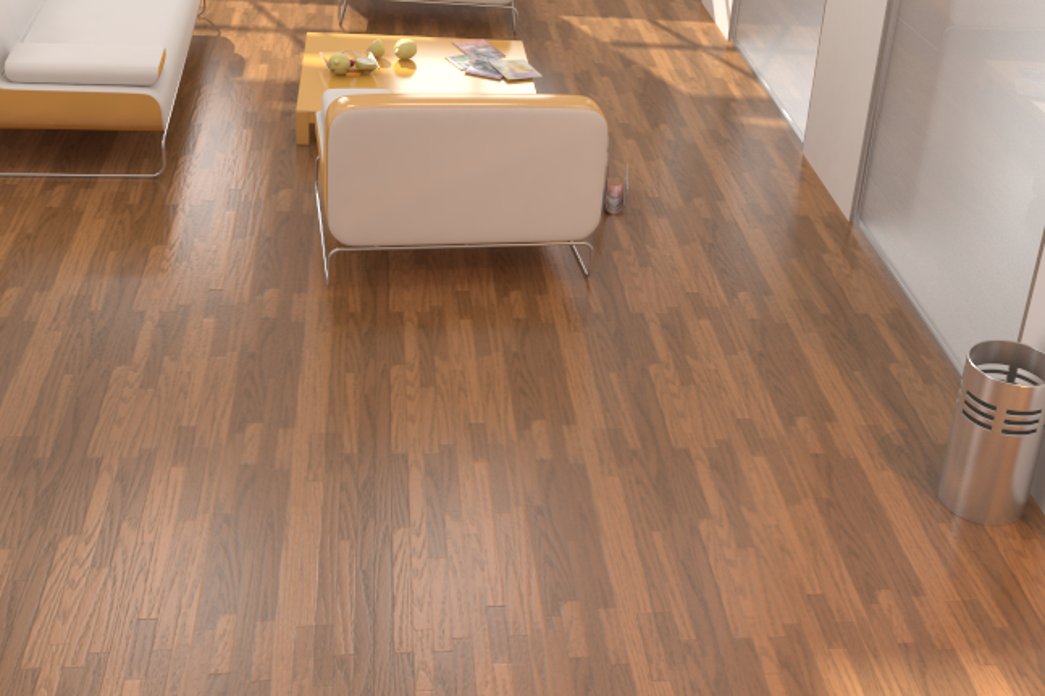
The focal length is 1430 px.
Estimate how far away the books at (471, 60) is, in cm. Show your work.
Opposite edges: (448, 62), (500, 55)
True size ~ 23.8 cm
Apparent size = sqrt((500 - 448)**2 + (62 - 55)**2) = 52 px
Distance = focal length * true size / apparent size = 1430 * 23.8 / 52 = 654.5 cm
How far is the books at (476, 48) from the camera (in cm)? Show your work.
Opposite edges: (458, 50), (505, 53)
True size ~ 21.8 cm
Apparent size = sqrt((505 - 458)**2 + (53 - 50)**2) = 47 px
Distance = focal length * true size / apparent size = 1430 * 21.8 / 47 = 663.3 cm
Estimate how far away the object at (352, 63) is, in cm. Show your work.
Opposite edges: (325, 65), (377, 61)
True size ~ 22.8 cm
Apparent size = sqrt((377 - 325)**2 + (65 - 61)**2) = 52 px
Distance = focal length * true size / apparent size = 1430 * 22.8 / 52 = 627.0 cm
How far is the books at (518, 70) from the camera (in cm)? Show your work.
Opposite edges: (489, 63), (540, 77)
True size ~ 23.5 cm
Apparent size = sqrt((540 - 489)**2 + (77 - 63)**2) = 53 px
Distance = focal length * true size / apparent size = 1430 * 23.5 / 53 = 634.1 cm
